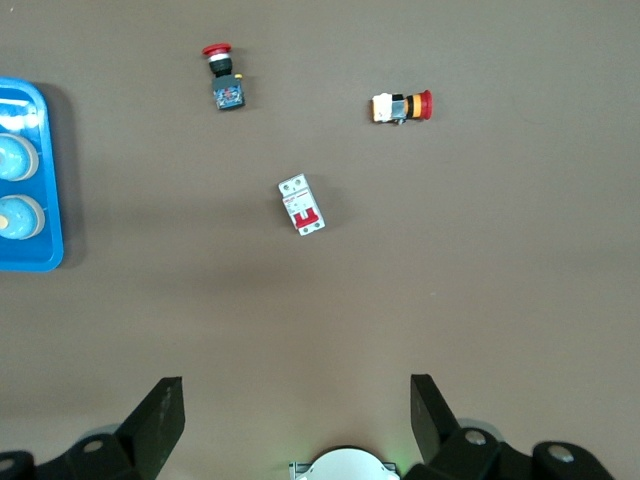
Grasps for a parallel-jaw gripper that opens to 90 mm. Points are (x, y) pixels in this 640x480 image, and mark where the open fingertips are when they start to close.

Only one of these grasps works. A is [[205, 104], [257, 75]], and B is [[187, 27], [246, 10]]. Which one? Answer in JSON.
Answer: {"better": "A", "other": "misses"}

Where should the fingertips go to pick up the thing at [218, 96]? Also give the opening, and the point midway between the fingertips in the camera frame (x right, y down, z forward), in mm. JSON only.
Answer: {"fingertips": [[207, 83], [249, 73]], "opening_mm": 58, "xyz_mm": [-126, -219, 517]}

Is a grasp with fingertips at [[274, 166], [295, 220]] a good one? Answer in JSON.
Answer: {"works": false, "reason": "finger_hits_object"}

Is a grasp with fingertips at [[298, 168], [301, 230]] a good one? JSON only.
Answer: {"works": true}

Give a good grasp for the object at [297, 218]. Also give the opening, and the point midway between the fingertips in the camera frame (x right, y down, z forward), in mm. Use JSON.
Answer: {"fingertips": [[281, 209], [319, 191]], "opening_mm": 57, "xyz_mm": [-30, -56, 528]}

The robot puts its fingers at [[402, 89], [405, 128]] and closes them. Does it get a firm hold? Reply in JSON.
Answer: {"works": true}

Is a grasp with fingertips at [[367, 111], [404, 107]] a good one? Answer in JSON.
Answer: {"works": false, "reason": "finger_hits_object"}

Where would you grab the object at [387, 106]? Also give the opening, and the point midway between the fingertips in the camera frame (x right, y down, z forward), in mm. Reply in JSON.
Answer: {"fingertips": [[398, 87], [400, 131]], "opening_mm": 57, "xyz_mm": [106, -181, 529]}

